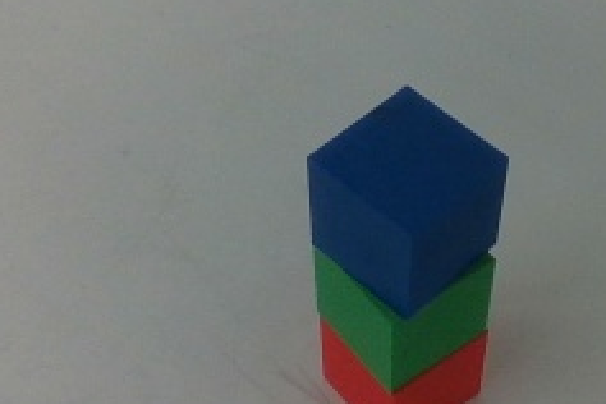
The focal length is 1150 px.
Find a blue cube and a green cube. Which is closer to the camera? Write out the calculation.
Blue cube: at (410, 175), depth ≈ 38.9 cm
Green cube: at (397, 343), depth ≈ 42.8 cm
Compare the depths: 38.9 < 42.8
Answer: blue cube
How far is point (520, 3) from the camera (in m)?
0.660
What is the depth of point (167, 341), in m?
0.517
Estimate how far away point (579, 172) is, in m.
0.589
